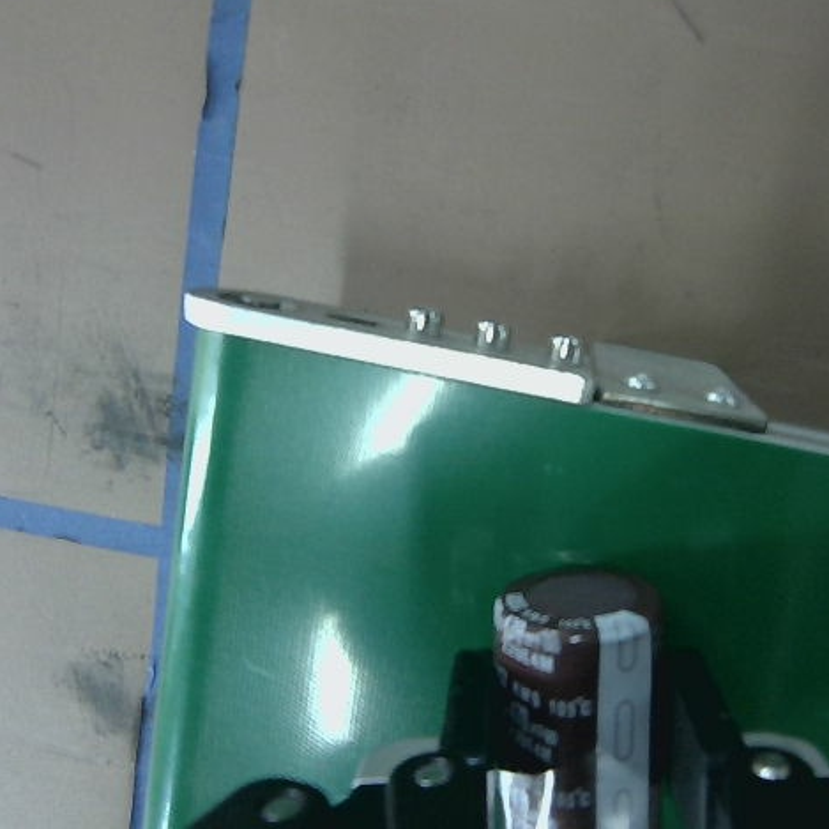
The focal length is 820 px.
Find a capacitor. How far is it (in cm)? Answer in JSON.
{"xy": [578, 633], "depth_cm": 13.7}
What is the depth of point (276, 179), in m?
0.221
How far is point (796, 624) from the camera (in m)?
0.162
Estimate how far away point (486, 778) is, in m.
0.123
